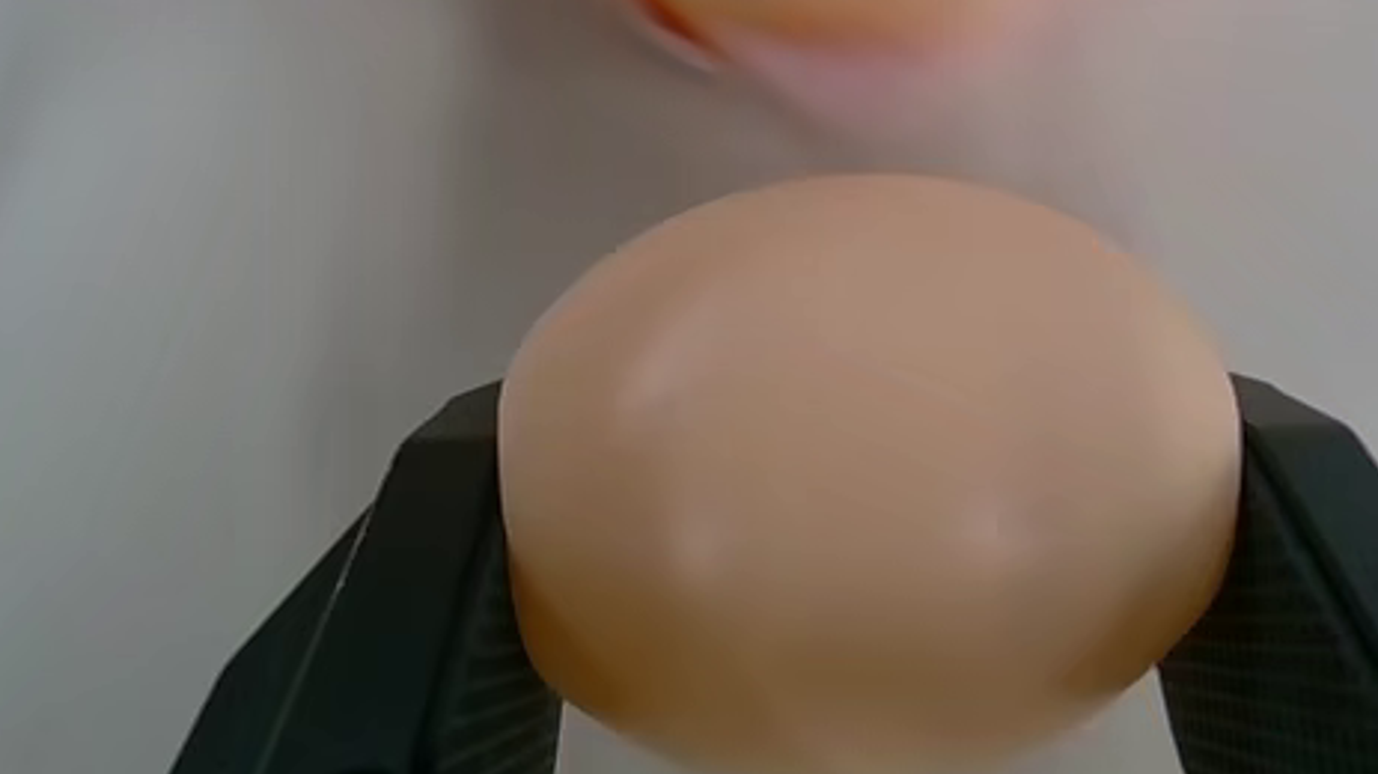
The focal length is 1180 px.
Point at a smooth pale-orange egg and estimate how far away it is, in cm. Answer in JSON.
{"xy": [876, 456], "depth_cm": 6.7}
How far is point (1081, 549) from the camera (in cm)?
6.8
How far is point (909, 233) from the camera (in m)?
0.07
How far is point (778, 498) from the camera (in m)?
0.07
